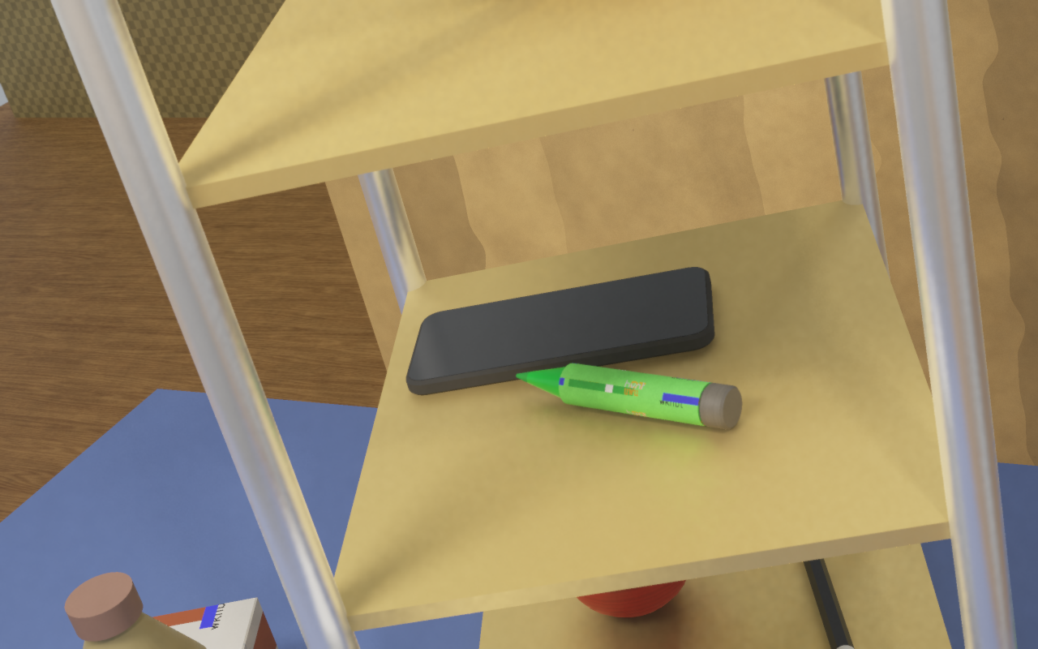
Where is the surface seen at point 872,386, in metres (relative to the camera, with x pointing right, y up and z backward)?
(0.146, -0.026, -0.615)

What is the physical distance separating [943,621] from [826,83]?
274 millimetres

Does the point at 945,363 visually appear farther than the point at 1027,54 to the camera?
No

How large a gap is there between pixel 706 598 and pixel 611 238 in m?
0.515

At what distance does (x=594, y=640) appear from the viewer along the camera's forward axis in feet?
2.609

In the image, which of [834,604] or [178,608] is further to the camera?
[178,608]

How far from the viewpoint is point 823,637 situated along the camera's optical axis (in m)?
0.755

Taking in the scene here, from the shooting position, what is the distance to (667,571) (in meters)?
0.546

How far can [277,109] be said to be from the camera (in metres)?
0.532

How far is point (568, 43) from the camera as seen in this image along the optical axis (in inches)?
20.38

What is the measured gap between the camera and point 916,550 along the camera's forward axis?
2.612 ft

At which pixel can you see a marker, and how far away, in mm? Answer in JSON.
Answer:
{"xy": [641, 394], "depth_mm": 624}

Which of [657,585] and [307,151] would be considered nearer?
[307,151]

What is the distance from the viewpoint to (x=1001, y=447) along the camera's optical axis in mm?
1192

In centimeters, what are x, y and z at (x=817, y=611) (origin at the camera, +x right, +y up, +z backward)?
(15.5, -14.9, -77.3)

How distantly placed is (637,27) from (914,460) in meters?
0.195

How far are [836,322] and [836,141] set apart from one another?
127 mm

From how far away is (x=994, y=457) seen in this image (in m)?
0.509
